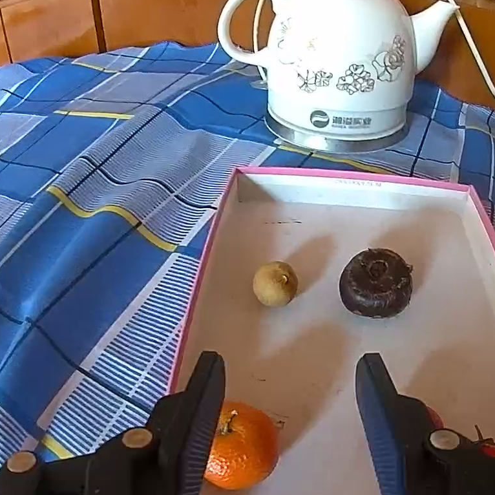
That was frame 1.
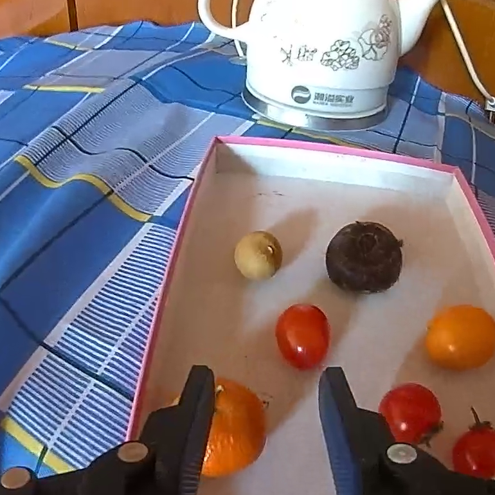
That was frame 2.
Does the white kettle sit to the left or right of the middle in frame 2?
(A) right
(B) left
A
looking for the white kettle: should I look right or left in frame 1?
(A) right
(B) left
A
